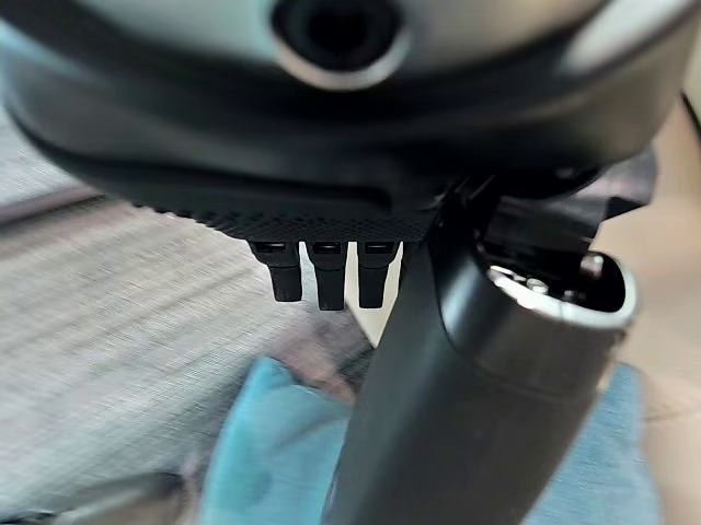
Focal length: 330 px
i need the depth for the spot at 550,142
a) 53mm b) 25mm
a

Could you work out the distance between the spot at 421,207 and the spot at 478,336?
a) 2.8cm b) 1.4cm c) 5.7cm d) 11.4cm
a

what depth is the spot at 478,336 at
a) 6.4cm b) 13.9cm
a

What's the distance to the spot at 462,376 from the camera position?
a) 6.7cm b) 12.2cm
a

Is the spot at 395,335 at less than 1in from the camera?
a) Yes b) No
b

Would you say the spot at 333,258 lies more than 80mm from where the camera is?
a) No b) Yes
b

